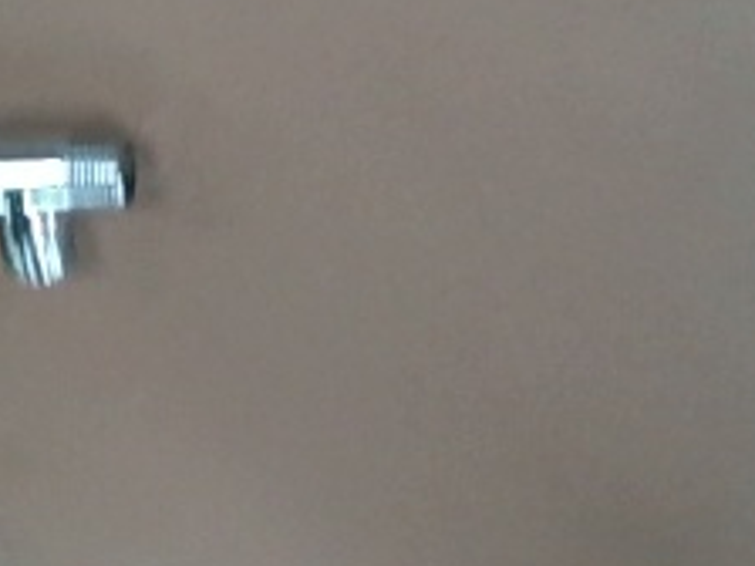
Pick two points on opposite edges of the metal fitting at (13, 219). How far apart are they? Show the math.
Physical size: about 3.4 cm
Endpoints: (10, 266), (21, 138)
Size in the image = sqrt((21 - 10)^2 + (266 - 138)^2) = 128 px
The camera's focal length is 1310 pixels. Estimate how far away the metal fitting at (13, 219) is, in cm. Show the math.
Depth = focal length * physical size / size in the image = 1310 * 3.4 / 128 = 34.8 cm
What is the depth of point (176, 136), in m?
0.34
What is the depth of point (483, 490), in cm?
37.9
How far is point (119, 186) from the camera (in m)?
0.33
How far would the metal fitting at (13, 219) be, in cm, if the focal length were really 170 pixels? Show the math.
Depth = focal length * physical size / size in the image = 170 * 3.4 / 128 = 4.5 cm
